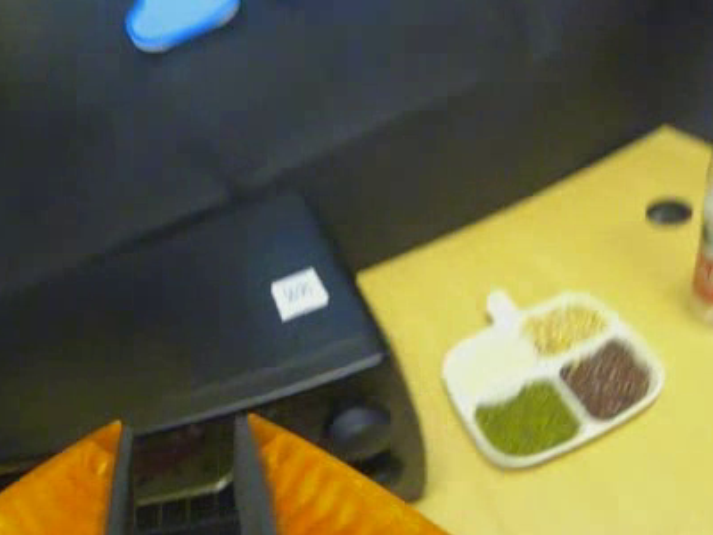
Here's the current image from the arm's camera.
Given the point at (298, 79) and the point at (88, 74), the farther one from the lens is the point at (298, 79).
The point at (191, 31) is more remote from the camera than the point at (81, 377) by 0.098 m.
Straight-line distance, the point at (191, 31) to the point at (560, 352): 0.459 m.
The point at (152, 20) lies at roughly 0.433 m from the camera.
Seen from the camera, the point at (560, 352) lies at a depth of 0.480 m.
In camera coordinates, the point at (376, 500) has a depth of 0.113 m.
